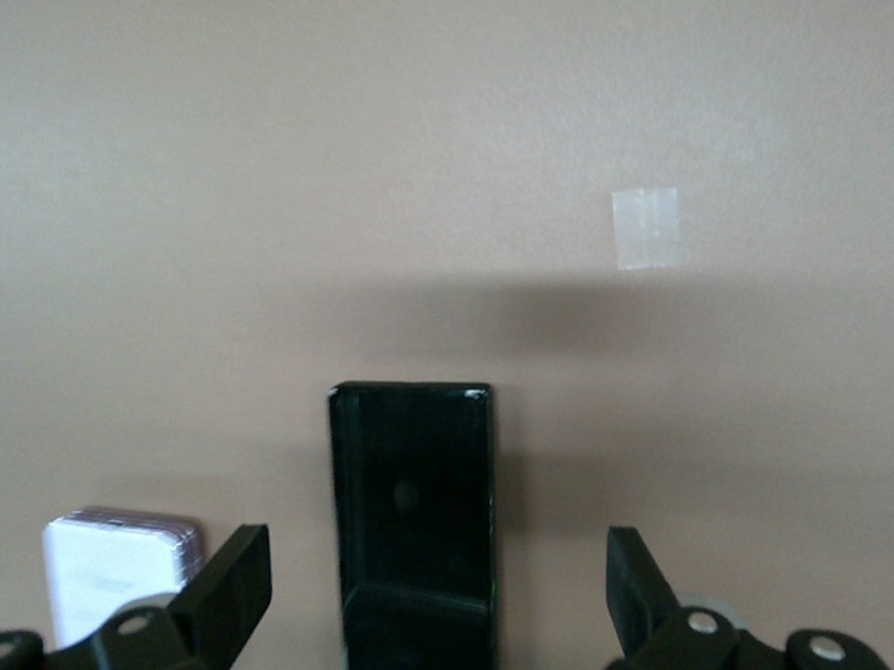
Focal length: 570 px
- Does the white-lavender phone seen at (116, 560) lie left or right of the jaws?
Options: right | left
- left
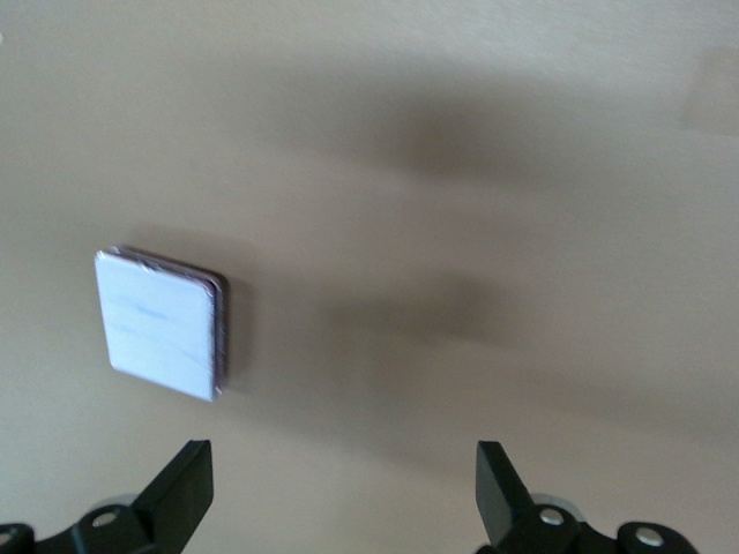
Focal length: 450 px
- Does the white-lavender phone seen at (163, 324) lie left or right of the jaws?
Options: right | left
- left
